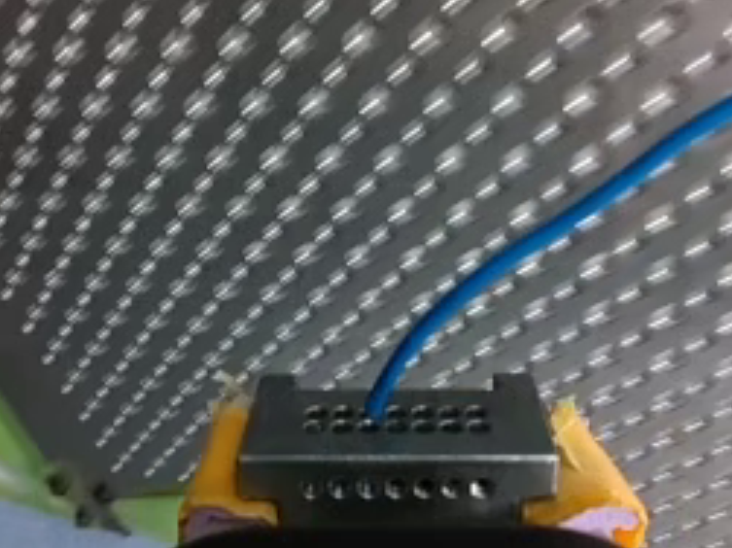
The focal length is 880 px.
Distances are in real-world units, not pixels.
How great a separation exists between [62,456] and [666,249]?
1.131 ft

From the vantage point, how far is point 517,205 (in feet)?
0.884

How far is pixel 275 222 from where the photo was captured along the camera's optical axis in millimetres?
308

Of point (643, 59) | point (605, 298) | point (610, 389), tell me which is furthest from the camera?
point (610, 389)

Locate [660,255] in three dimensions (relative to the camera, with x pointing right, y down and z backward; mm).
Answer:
(89, -6, -264)

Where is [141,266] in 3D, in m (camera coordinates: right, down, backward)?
(-0.088, -0.003, -0.346)

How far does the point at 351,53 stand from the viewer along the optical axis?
254 millimetres

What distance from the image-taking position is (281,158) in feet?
0.944

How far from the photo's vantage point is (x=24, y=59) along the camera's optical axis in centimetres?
29.5

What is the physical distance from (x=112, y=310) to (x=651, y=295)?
22.0 centimetres

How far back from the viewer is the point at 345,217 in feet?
0.968

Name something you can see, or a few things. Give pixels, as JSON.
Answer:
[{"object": "blue cable", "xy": [663, 155]}]

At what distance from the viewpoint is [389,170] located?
10.87 inches

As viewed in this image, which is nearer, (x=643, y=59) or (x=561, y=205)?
(x=643, y=59)

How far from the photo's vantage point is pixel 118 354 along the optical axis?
0.391 metres

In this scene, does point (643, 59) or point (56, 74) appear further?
point (56, 74)

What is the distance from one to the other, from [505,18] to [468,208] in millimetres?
63

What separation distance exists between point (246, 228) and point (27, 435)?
23.1cm
